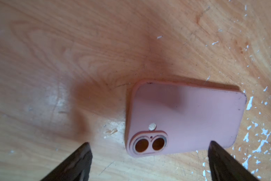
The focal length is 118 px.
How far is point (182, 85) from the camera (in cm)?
11.9
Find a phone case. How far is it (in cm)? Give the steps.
Pixel: (186, 114)
Opposite edges: (181, 76), (188, 151)
Apparent span = √((188 - 181)² + (151 - 76)²) = 75 px
Actual span ≈ 8.4 cm
Depth = focal length × actual span / apparent span = 118 × 8.4 / 75 = 13.2 cm
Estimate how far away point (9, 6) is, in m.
0.077
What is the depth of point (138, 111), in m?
0.109
